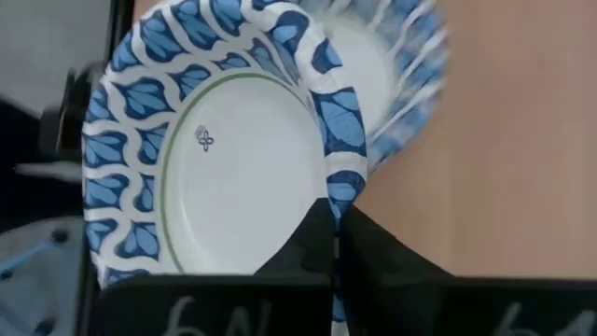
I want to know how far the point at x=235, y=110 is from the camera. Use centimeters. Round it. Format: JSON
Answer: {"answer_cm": 15}
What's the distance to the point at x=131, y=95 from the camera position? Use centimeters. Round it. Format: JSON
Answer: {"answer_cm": 15}
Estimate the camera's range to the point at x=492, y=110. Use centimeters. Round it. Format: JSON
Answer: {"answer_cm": 24}
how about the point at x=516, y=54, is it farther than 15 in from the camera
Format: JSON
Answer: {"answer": false}
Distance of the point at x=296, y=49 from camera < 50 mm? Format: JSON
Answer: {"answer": false}
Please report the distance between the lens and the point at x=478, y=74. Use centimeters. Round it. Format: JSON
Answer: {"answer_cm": 24}
